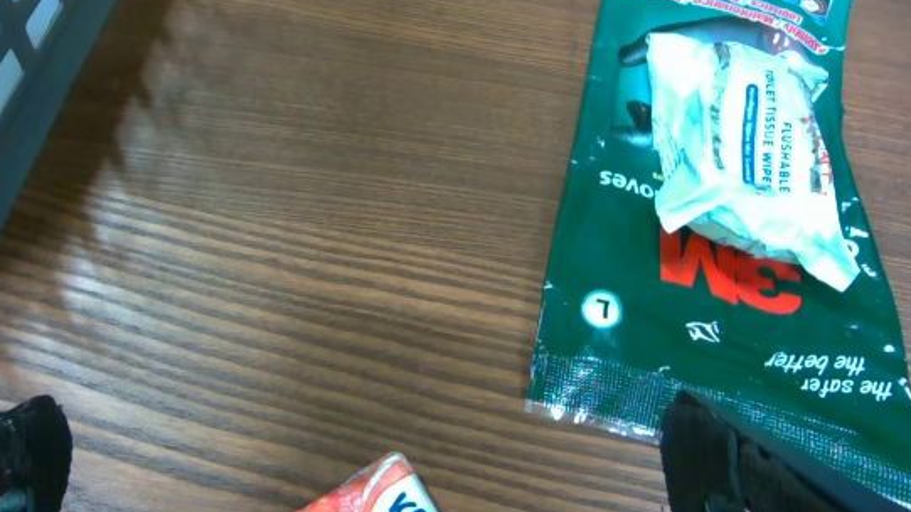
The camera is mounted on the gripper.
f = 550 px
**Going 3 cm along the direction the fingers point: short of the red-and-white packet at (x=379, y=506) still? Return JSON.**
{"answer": true}

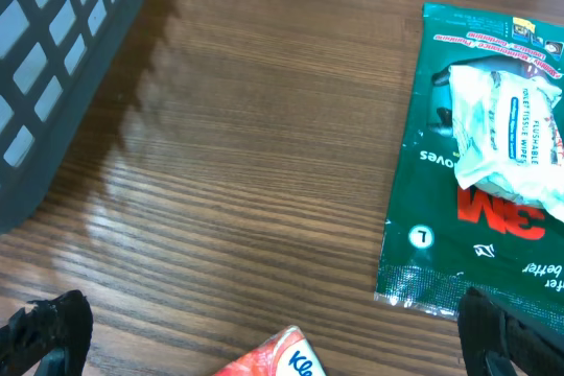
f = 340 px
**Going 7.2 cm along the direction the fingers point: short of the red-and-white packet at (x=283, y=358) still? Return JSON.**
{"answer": false}

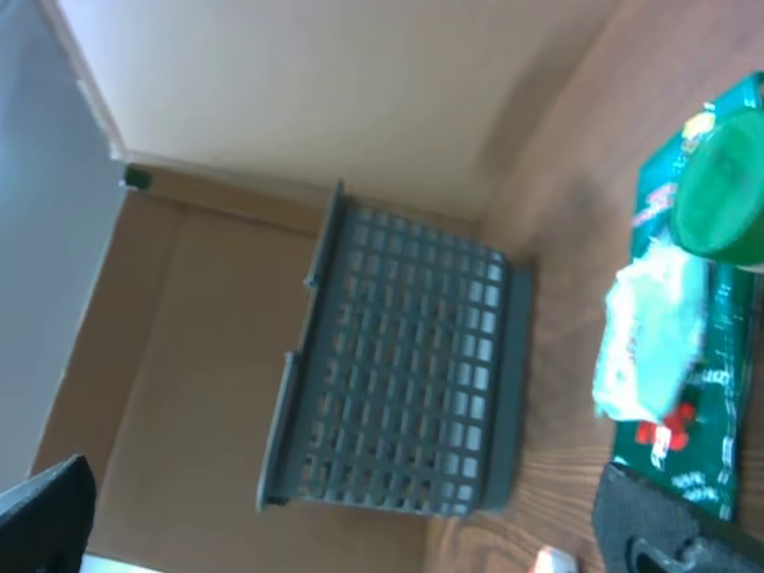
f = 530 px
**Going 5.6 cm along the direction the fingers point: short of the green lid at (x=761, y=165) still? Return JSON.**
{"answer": true}

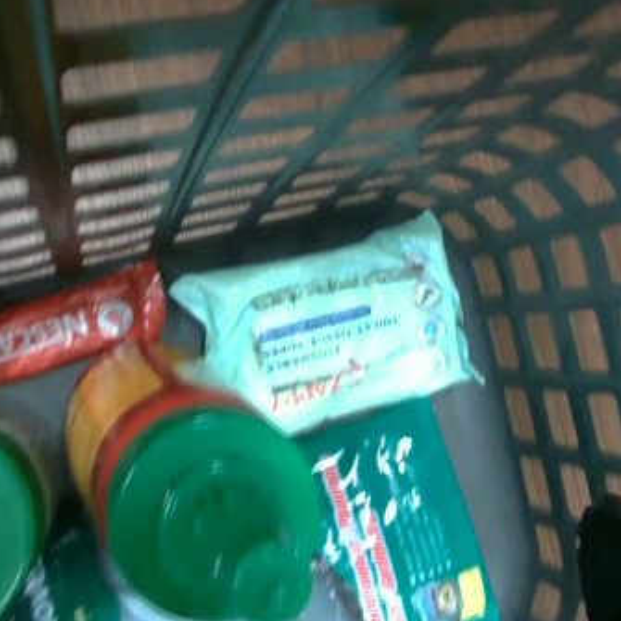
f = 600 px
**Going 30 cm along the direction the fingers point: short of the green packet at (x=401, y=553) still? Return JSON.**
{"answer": false}

